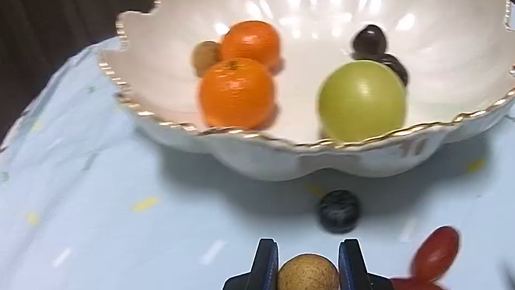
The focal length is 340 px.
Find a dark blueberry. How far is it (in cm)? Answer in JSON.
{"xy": [339, 211], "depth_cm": 15.5}
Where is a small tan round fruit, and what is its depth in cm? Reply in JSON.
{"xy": [308, 281], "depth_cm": 10.9}
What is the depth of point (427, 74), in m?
0.234
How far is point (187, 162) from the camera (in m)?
0.194
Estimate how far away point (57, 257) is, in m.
0.149
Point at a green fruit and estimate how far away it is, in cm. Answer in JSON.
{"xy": [361, 103], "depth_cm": 15.6}
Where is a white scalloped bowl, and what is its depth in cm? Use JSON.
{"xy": [470, 122], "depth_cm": 13.0}
